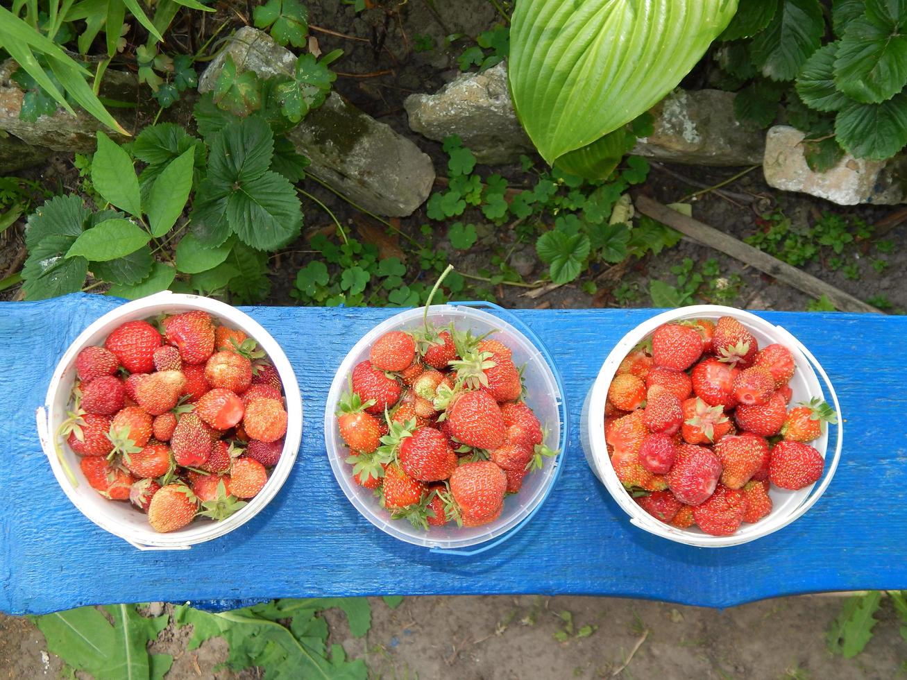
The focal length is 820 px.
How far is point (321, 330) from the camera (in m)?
0.450
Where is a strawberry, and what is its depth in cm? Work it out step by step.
Pixel: (476, 420)
Edges: (455, 397), (499, 445)
Size in the image = √((499 - 455)² + (445 - 397)²) = 65 px
Real size ≈ 2.8 cm
Depth = focal length · real size / size in the image = 820 · 2.8 / 65 = 35.3 cm
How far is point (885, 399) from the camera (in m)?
0.448
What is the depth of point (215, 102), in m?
0.520
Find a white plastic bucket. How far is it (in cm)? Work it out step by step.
Pixel: (124, 511)
Edges: (88, 517), (250, 316)
Size in the image = √((250 - 88)² + (517 - 316)²) = 258 px
Real size ≈ 12.1 cm
Depth = focal length · real size / size in the image = 820 · 12.1 / 258 = 38.5 cm
